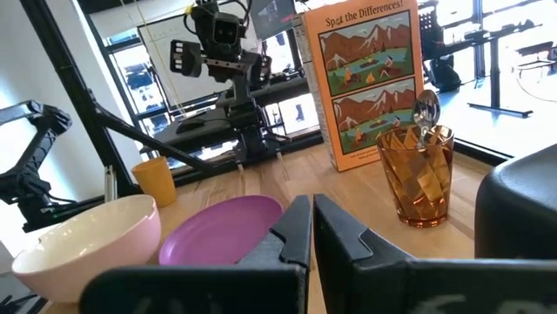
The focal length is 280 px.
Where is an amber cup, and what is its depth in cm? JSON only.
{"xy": [419, 167], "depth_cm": 32.1}
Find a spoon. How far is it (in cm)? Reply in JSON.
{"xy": [426, 112], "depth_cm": 35.7}
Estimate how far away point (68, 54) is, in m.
0.626
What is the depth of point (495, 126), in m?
2.525
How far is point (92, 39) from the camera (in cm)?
314.8
